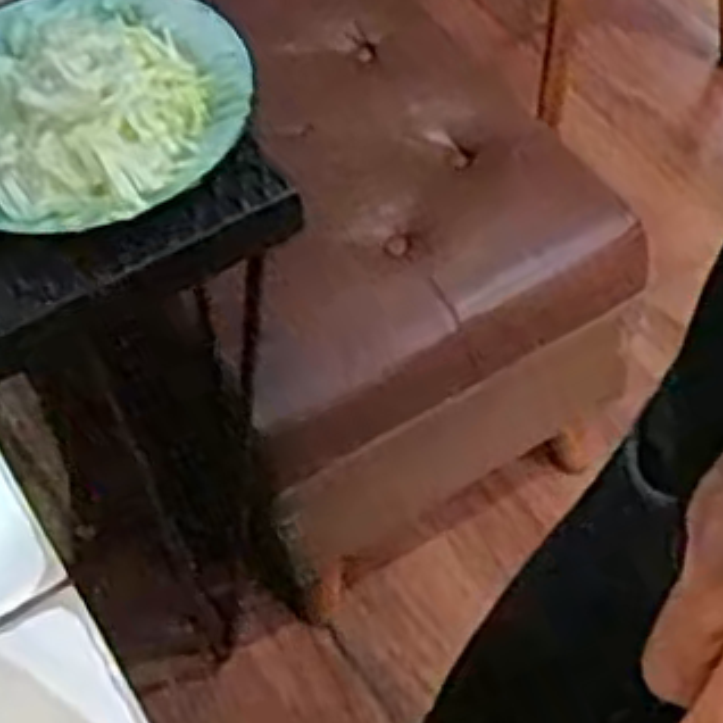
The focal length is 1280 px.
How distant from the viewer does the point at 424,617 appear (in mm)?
1434

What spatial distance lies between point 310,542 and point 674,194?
79.7 centimetres

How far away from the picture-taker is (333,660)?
1395mm

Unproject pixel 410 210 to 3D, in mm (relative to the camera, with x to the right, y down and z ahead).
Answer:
(45, -140, 1175)

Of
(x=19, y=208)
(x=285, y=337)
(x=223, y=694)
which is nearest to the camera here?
(x=19, y=208)

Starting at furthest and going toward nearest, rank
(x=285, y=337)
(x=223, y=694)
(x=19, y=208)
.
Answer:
(x=223, y=694) → (x=285, y=337) → (x=19, y=208)

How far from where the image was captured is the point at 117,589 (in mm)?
1342

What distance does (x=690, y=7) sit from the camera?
1977 mm

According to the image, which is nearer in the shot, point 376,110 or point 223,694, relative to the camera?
point 376,110

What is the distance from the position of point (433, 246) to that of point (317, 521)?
27.5 centimetres

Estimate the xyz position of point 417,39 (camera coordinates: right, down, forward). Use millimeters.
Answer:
(61, -349, 1371)

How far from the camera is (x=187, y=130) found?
30.14 inches

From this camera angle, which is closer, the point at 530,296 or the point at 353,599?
the point at 530,296

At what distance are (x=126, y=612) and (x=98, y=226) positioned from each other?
70.9 cm

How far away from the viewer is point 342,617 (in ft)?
4.616

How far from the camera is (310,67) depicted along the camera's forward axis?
1247mm

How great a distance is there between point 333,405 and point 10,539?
26.14 inches

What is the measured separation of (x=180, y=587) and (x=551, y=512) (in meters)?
0.429

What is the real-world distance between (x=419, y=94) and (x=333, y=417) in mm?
363

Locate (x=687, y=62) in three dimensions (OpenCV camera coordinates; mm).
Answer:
(492, -450, 1896)

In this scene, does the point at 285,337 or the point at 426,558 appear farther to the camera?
the point at 426,558

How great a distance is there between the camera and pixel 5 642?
0.415 metres

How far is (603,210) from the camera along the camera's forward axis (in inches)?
46.28
